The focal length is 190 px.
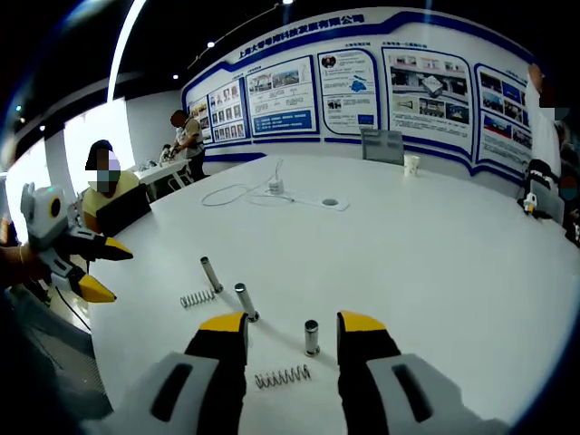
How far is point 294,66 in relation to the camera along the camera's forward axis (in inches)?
71.25

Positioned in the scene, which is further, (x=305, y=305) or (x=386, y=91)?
(x=386, y=91)

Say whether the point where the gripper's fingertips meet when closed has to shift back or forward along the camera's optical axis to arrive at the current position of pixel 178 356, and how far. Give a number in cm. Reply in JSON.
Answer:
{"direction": "back", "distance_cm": 7.1}

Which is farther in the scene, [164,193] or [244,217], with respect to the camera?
[164,193]

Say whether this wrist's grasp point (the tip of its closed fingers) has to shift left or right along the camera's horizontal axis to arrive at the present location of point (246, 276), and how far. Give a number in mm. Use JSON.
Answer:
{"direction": "left", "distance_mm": 75}

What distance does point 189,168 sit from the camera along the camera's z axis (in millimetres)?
2183

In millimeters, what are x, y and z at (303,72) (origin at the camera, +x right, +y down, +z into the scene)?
(121, -1877, 1812)

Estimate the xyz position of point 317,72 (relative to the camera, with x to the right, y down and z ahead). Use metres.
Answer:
(0.287, -1.794, 1.720)

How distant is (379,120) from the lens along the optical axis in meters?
1.660

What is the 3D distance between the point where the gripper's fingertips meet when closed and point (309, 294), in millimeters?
118

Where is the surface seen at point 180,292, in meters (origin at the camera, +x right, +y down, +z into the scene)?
(-0.177, 0.107, 0.248)

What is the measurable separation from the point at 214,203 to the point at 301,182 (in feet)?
0.975

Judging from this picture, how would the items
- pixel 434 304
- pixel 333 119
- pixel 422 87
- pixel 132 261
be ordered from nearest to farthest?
1. pixel 434 304
2. pixel 132 261
3. pixel 422 87
4. pixel 333 119

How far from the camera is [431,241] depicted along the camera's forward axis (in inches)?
11.70

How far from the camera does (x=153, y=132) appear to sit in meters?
3.180

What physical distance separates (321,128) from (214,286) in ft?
7.546

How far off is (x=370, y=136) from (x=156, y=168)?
2.732 meters

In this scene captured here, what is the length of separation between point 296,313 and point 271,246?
152 millimetres

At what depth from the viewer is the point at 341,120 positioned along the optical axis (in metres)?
1.922

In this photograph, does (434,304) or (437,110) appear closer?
(434,304)

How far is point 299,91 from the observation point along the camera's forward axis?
198.2cm

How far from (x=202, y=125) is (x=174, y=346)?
14.386 feet

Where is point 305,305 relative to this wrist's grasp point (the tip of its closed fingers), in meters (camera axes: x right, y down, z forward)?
(0.012, 0.040, 0.097)

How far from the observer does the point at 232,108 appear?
2.725 metres

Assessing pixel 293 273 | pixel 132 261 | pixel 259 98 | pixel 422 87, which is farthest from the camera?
pixel 259 98

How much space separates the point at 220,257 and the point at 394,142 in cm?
184.0

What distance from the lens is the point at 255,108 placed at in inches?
98.10
